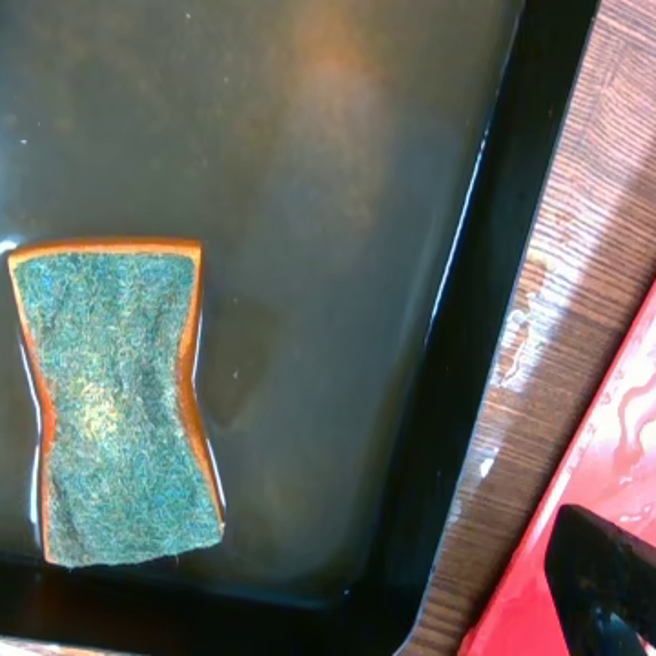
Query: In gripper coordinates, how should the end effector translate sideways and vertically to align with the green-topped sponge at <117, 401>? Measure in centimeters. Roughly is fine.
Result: left 4 cm and down 2 cm
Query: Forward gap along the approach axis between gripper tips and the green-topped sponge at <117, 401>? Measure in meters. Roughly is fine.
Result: 0.07 m
